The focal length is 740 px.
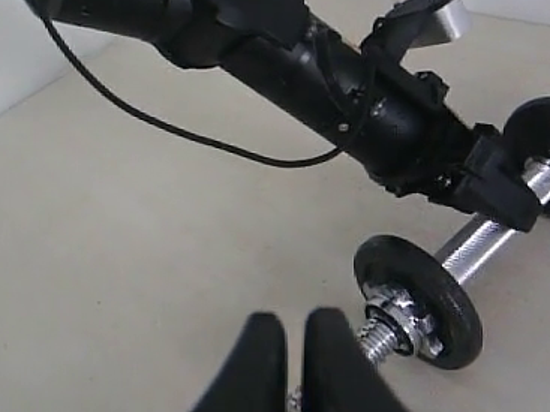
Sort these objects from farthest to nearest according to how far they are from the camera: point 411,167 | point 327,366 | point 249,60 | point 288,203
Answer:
1. point 288,203
2. point 411,167
3. point 249,60
4. point 327,366

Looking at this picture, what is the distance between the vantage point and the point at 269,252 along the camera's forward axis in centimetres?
60.2

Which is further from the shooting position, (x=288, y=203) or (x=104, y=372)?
(x=288, y=203)

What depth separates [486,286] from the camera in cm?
51.0

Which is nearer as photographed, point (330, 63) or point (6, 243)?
point (330, 63)

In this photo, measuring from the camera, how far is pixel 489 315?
19.33 inches

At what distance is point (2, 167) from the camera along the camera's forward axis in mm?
834

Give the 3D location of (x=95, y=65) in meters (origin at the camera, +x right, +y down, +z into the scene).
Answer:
(-0.243, -0.191, 0.998)

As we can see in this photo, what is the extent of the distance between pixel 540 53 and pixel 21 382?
1.779ft

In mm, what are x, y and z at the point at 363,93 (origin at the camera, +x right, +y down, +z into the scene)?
(48, -61, 397)

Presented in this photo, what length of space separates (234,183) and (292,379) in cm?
58.6

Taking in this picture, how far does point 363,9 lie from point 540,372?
55.5cm

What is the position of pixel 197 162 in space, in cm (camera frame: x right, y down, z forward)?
(-7.7, -4.3, 73.4)

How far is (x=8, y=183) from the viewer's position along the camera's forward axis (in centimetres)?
80.4

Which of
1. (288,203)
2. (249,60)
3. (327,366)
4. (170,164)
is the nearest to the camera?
(327,366)

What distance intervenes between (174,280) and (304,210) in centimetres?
12.3

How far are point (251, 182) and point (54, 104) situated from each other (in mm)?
360

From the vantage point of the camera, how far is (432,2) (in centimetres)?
41.4

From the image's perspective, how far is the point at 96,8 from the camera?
351mm

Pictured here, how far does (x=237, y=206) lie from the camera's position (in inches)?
26.08

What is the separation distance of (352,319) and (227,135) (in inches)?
11.82

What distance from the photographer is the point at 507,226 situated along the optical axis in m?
0.454

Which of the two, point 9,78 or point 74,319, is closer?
point 74,319
